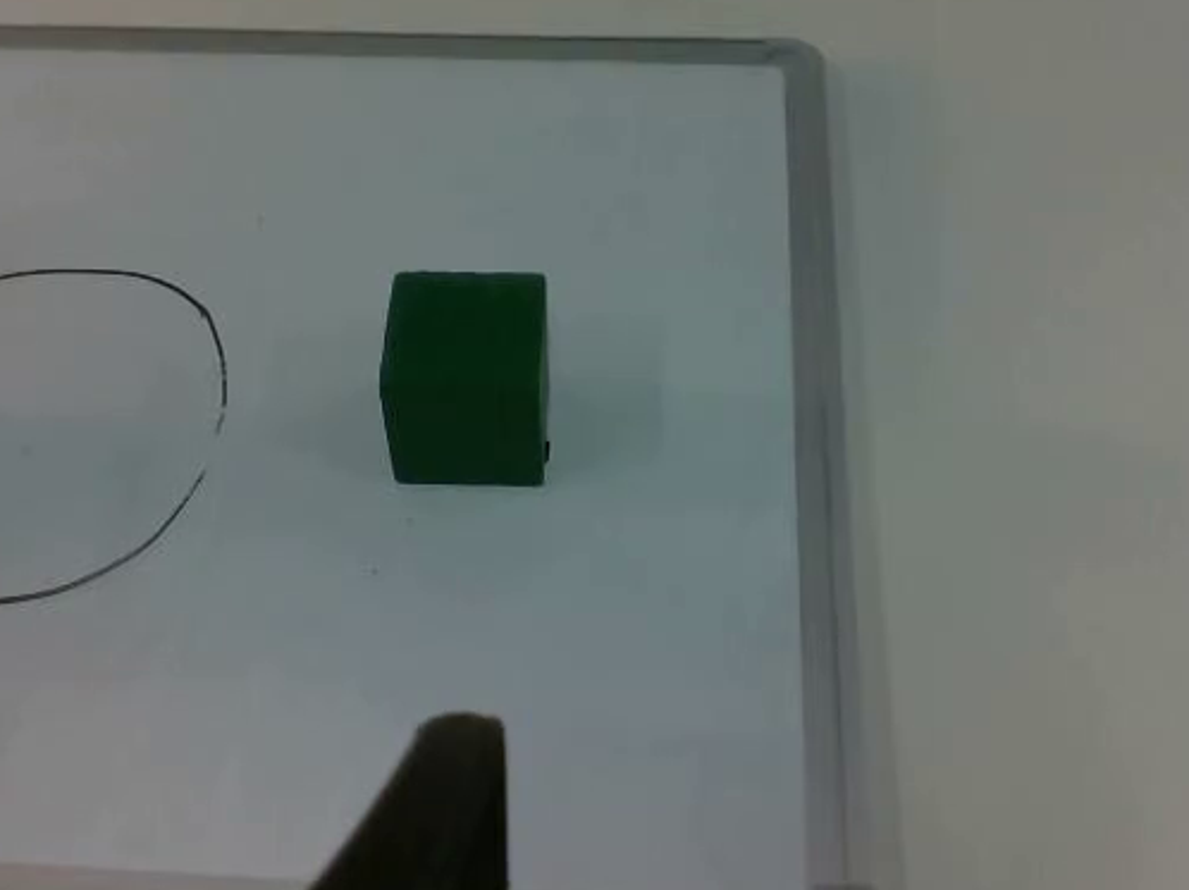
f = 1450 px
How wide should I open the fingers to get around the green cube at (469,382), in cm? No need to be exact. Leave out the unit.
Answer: 5
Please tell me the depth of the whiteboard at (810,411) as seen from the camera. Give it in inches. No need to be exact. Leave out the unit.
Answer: 19
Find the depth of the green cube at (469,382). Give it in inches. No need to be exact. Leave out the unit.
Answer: 17
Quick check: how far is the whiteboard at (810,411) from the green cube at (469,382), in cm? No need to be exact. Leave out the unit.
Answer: 12
